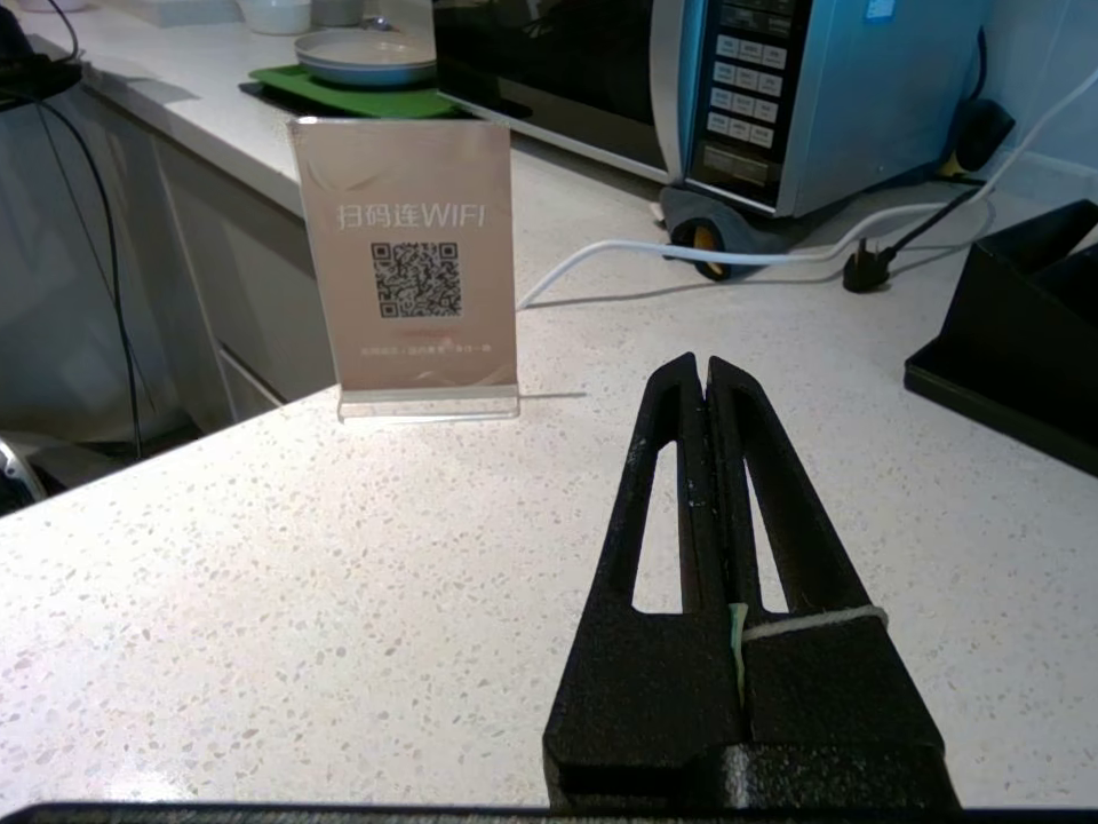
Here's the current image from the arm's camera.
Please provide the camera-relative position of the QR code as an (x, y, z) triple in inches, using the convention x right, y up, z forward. -4.6, 3.1, 15.2
